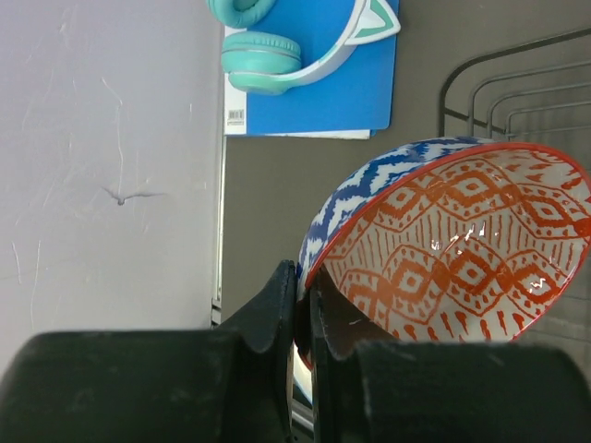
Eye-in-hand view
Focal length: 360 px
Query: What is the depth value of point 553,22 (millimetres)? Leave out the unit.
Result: 264
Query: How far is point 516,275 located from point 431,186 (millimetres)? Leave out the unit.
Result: 58
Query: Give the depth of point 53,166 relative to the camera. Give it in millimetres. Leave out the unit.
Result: 434
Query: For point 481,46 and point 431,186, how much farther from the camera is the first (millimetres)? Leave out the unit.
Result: 136
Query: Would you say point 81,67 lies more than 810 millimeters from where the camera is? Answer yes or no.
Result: No
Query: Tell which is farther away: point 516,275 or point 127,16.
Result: point 127,16
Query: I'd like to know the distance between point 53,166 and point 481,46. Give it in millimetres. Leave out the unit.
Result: 478
